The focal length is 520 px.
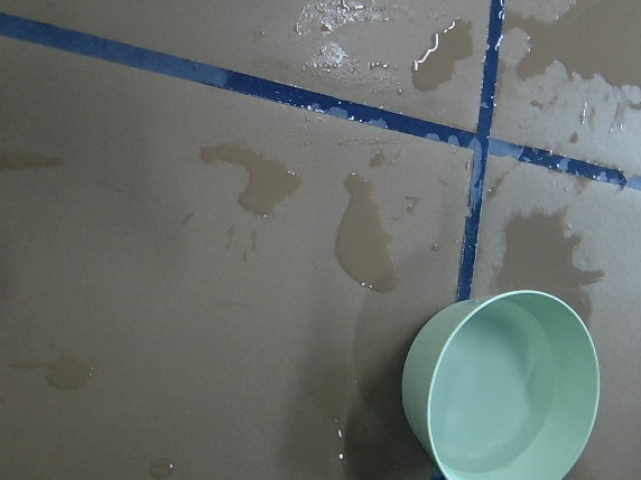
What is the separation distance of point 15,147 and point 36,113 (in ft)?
0.058

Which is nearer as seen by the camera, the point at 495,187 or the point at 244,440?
the point at 244,440

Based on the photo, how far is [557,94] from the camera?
0.348 metres

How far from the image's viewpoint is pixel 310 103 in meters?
0.282

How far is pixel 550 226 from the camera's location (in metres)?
0.348

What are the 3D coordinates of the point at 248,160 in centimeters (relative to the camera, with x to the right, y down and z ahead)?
(-3.7, -4.1, 26.9)

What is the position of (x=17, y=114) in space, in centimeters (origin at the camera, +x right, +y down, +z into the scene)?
(-13.4, -5.5, 23.0)

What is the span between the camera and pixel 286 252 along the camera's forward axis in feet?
0.912

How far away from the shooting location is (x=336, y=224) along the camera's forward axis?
0.289 meters

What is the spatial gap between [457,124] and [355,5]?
0.300 ft

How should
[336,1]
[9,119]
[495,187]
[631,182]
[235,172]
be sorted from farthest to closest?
1. [631,182]
2. [495,187]
3. [336,1]
4. [235,172]
5. [9,119]

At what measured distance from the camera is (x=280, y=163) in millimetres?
276

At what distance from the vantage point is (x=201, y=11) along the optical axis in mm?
259

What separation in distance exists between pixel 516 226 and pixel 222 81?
20.2 cm

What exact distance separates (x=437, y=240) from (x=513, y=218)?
59mm

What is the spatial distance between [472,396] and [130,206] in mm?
223

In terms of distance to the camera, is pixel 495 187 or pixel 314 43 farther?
pixel 495 187

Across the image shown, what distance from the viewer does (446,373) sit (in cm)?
30.7

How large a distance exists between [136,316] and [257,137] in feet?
0.355

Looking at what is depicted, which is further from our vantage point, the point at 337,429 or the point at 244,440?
the point at 337,429

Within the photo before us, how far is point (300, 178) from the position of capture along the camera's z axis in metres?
0.281

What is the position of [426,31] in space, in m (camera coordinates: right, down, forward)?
(0.062, -0.122, 0.310)

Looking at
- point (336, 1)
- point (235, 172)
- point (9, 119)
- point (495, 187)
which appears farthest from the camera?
point (495, 187)
